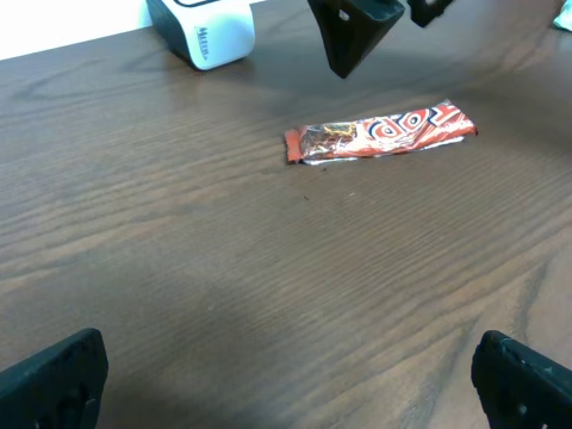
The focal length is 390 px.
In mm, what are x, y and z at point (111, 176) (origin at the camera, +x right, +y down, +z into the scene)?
(-147, -32, 325)

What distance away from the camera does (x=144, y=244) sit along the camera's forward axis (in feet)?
0.911

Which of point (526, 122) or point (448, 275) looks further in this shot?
point (526, 122)

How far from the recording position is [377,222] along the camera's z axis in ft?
0.976

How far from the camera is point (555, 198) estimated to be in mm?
320

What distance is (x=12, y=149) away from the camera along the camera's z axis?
1.134ft

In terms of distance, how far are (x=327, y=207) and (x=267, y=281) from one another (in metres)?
0.082

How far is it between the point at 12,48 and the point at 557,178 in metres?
0.605

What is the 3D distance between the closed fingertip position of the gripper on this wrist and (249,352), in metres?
0.142

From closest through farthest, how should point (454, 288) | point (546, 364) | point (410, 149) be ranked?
point (546, 364)
point (454, 288)
point (410, 149)

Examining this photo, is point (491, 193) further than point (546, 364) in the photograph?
Yes

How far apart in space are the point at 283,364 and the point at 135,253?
0.130 metres

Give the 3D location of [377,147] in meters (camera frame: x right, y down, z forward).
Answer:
(0.080, -0.059, 0.340)

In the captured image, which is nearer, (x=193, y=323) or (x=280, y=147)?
(x=193, y=323)

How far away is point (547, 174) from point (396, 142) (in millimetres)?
138

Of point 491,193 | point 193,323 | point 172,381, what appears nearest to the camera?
point 172,381

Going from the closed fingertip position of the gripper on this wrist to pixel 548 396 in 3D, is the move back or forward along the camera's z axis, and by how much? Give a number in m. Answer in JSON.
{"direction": "back", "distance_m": 0.028}

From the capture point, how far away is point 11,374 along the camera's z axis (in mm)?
73

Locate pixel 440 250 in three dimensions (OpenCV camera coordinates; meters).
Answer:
(0.112, 0.026, 0.280)

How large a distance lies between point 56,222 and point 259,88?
0.241 meters

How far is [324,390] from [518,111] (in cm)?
36.2

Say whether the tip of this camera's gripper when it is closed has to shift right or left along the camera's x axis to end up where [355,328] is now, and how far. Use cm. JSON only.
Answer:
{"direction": "right", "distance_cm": 4.4}

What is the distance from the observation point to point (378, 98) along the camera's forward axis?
1.366 feet

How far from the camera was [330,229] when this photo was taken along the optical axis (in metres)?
0.292

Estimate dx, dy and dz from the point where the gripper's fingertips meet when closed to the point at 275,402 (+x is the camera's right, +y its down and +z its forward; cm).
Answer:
(-0.5, 6.8, 11.4)

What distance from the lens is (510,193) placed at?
1.059 feet

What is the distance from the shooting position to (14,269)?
0.261m
